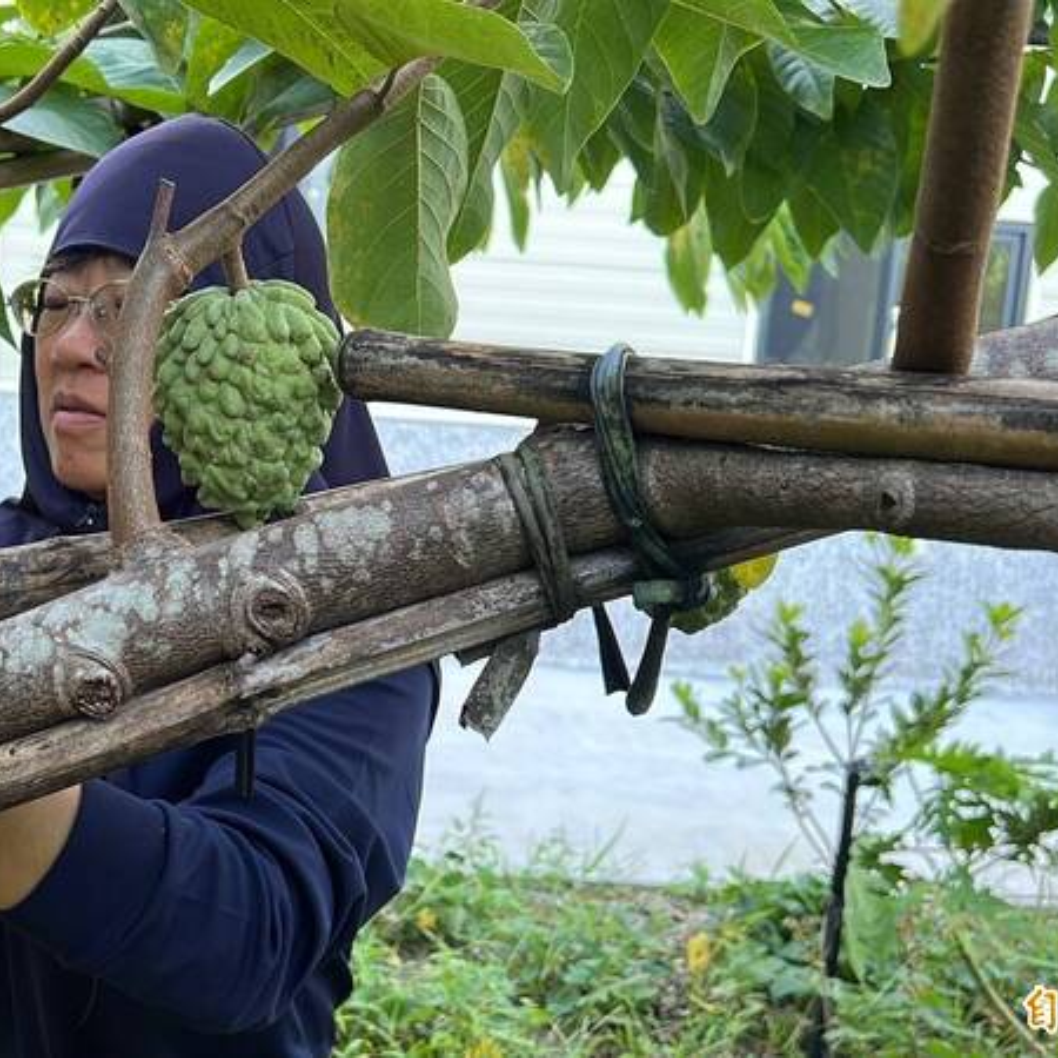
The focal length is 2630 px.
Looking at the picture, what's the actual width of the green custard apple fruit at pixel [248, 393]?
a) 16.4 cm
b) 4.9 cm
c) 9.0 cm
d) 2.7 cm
c
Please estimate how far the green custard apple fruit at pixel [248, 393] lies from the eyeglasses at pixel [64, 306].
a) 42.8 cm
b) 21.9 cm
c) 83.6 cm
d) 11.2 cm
c
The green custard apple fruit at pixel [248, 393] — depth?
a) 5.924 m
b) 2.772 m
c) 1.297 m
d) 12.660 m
c
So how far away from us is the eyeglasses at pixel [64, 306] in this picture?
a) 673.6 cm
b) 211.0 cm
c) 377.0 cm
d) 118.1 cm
b
